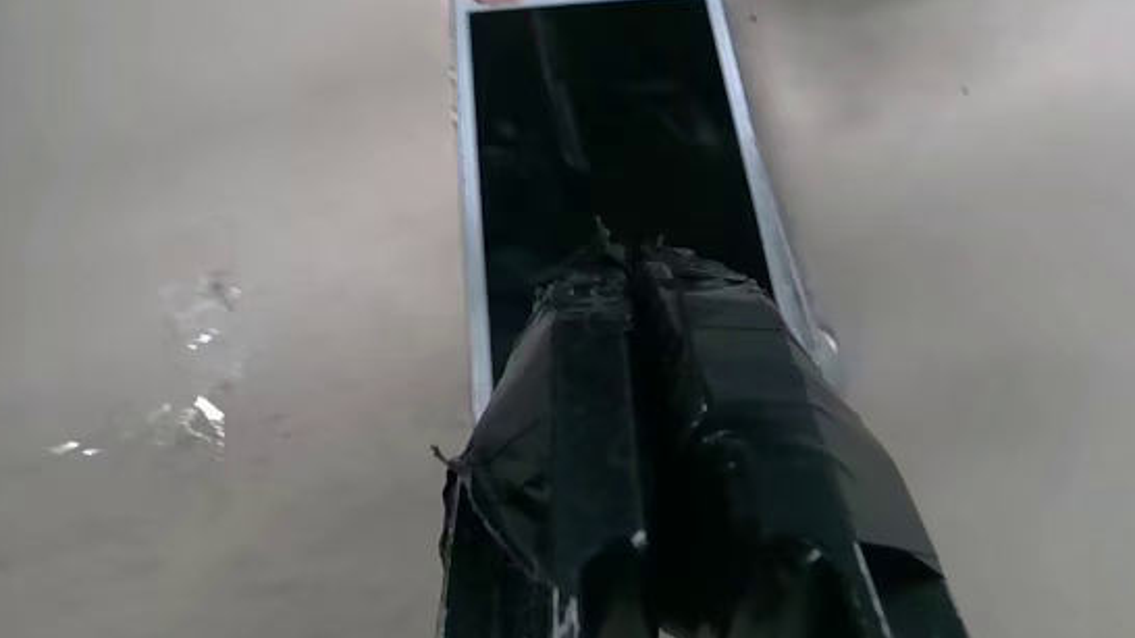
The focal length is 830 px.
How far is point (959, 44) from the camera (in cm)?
17.6
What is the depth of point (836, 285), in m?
0.153
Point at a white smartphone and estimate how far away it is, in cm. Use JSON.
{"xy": [601, 102], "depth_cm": 16.8}
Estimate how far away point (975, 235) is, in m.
0.156
